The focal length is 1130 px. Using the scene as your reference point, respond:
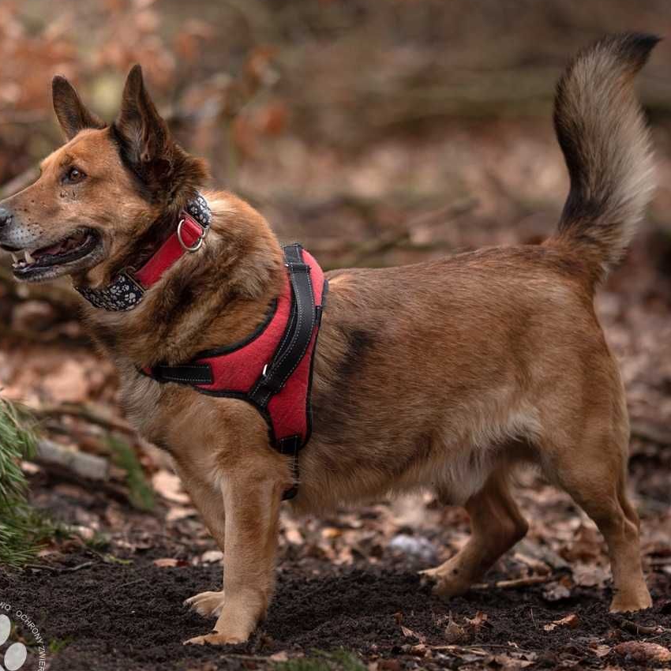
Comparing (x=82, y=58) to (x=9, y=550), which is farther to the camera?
(x=82, y=58)

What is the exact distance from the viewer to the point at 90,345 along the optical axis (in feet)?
24.9

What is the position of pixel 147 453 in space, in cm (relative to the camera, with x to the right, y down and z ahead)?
(-114, 71, 684)

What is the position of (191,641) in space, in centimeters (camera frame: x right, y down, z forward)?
(-56, 119, 441)

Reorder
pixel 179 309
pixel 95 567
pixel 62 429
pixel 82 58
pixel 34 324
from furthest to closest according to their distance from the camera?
pixel 82 58 > pixel 34 324 > pixel 62 429 > pixel 95 567 > pixel 179 309

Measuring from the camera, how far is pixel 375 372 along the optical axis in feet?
16.0

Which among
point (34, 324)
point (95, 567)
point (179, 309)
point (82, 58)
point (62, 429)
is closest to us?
point (179, 309)

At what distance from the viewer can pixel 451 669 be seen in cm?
429

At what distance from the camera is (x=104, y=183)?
446 cm

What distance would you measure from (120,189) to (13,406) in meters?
1.54

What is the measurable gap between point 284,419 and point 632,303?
739cm

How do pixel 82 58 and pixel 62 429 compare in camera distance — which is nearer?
pixel 62 429

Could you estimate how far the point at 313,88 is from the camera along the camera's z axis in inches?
587

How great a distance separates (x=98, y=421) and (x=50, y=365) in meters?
1.02

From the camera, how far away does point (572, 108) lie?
17.9ft

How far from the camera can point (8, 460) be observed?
525 centimetres

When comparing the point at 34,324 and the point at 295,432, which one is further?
the point at 34,324

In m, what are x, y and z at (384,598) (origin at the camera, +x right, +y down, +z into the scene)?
(0.23, 1.24, 5.36)

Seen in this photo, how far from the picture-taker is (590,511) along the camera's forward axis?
17.4 feet

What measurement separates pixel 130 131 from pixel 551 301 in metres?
2.04

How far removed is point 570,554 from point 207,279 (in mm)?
2982

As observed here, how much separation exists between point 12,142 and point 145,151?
17.9 ft

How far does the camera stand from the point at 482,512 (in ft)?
18.7
